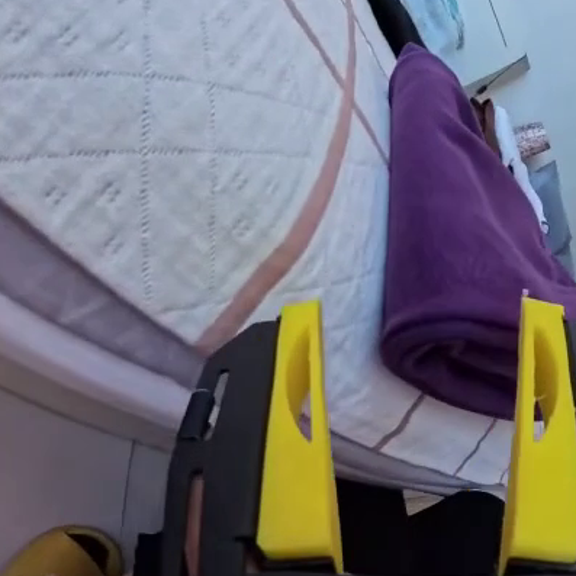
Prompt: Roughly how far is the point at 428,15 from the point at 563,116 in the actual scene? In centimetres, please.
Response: approximately 168.9 cm

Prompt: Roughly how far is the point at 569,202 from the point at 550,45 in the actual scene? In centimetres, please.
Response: approximately 171.6 cm

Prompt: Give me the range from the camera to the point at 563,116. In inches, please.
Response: approximately 103.7 in

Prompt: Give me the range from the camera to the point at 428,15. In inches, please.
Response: approximately 72.1 in

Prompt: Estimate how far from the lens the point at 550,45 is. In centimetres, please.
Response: approximately 221.2 cm

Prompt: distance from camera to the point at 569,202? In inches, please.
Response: approximately 130.2 in

